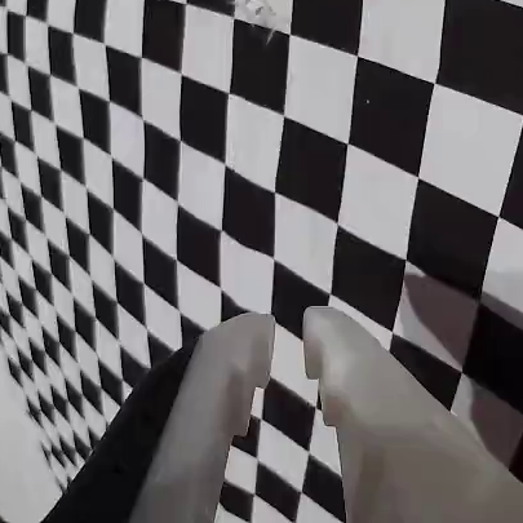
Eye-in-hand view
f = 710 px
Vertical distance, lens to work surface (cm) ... 11.6
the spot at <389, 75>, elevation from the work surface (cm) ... 0.0
